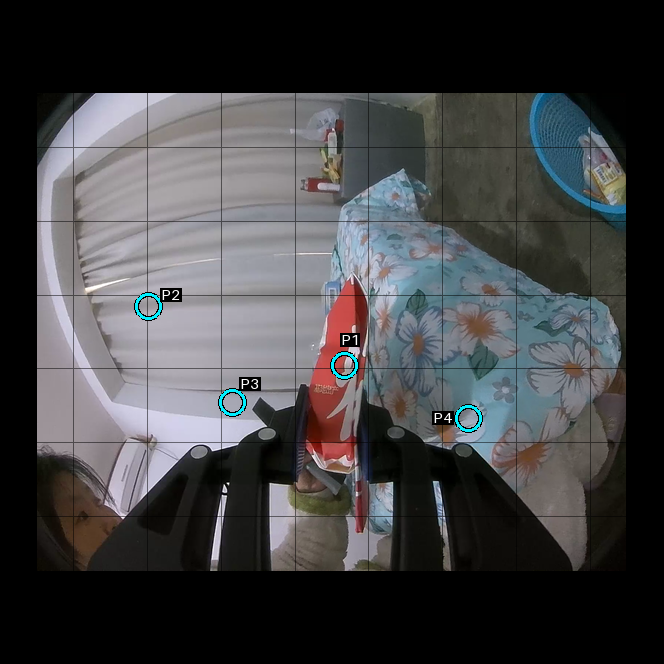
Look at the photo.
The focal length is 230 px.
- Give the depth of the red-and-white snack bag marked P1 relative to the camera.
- 10 centimetres
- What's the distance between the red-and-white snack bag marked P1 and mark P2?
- 176 centimetres
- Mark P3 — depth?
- 165 centimetres
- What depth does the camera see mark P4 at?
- 11 centimetres
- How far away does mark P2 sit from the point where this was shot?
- 125 centimetres
